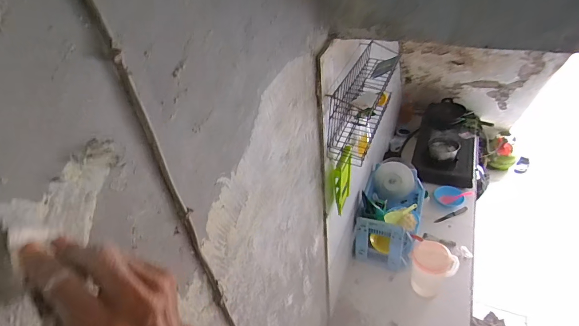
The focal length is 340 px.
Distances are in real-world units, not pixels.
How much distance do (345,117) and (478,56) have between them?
1.315m

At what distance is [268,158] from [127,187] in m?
0.326

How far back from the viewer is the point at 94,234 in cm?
32.5

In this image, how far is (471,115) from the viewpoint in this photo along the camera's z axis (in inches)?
96.63

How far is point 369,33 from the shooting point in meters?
0.787

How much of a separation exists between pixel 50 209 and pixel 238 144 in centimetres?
29.1

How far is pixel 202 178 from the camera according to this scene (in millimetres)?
464

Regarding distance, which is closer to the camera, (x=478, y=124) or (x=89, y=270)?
(x=89, y=270)

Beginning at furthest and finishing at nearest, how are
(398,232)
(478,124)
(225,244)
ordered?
(478,124) → (398,232) → (225,244)

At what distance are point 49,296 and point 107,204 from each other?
11.6 cm

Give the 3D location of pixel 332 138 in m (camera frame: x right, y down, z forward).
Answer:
(0.129, -0.073, 1.000)

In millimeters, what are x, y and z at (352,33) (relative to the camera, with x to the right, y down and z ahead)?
(151, -309, 803)

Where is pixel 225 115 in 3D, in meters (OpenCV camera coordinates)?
(-0.093, -0.069, 0.487)

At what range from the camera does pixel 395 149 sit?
8.129 feet

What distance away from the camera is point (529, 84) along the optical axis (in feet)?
6.949

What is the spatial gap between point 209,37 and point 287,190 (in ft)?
1.388

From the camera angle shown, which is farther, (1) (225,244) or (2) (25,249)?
(1) (225,244)

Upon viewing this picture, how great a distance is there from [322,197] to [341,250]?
0.722m

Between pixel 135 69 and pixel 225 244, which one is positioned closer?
pixel 135 69

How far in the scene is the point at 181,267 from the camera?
1.509 feet

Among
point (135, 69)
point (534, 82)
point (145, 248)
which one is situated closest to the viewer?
point (135, 69)

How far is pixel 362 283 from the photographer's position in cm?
167.8

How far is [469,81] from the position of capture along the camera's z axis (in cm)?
225.2
